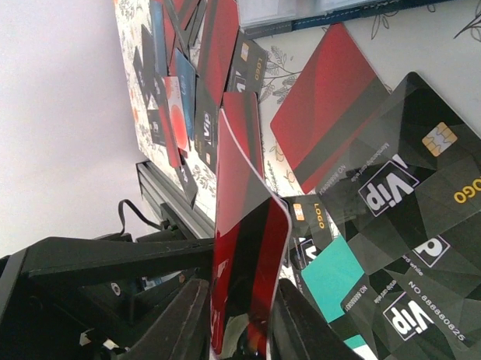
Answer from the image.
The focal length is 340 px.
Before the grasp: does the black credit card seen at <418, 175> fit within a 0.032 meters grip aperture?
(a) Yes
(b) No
b

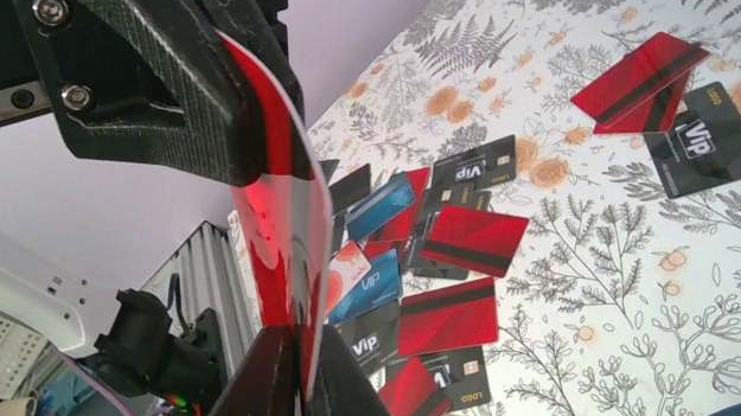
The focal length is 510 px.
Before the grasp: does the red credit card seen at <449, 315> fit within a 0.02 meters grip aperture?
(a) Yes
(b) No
b

